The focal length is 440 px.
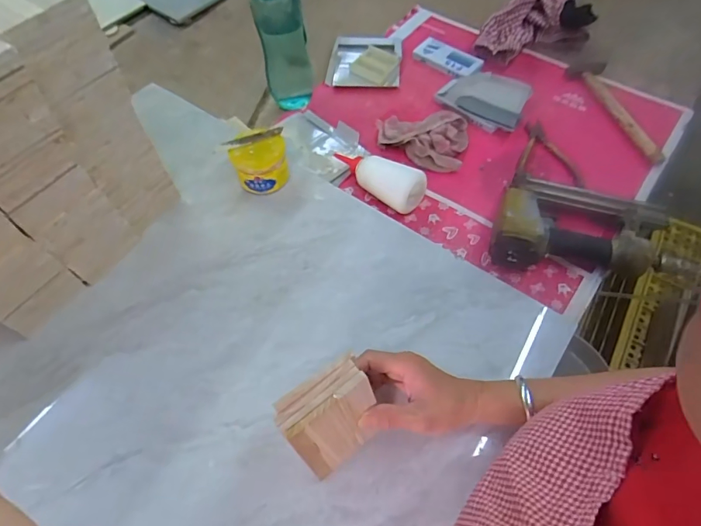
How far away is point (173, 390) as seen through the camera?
1.644ft

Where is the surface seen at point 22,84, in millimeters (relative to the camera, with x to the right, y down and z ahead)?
(-302, -163, 403)

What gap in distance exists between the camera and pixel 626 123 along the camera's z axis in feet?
2.337

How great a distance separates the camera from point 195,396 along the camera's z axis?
49.8cm

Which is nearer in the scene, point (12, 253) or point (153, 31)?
point (12, 253)

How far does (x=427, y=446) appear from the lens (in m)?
0.473

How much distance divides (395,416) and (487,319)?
192 millimetres

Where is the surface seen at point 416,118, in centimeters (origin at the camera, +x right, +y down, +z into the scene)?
(11.3, -24.7, 75.1)

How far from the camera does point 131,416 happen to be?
490 millimetres

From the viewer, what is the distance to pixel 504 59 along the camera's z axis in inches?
31.61

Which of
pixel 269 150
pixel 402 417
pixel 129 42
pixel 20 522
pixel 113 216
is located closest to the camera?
pixel 20 522

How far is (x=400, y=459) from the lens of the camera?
0.467 m

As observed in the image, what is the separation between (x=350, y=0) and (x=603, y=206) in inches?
30.84

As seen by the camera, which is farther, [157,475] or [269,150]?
[269,150]

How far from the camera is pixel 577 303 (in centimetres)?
55.8

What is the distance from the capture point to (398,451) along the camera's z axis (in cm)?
47.1

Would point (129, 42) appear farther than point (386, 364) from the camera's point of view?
Yes

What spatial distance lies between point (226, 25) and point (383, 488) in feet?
2.884

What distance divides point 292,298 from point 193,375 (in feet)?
0.490

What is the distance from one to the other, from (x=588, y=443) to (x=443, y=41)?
0.800 metres

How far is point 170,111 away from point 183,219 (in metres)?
0.239

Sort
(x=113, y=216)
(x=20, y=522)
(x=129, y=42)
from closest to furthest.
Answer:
(x=20, y=522)
(x=113, y=216)
(x=129, y=42)

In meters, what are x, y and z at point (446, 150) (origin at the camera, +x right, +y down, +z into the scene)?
(0.153, -0.181, 0.704)
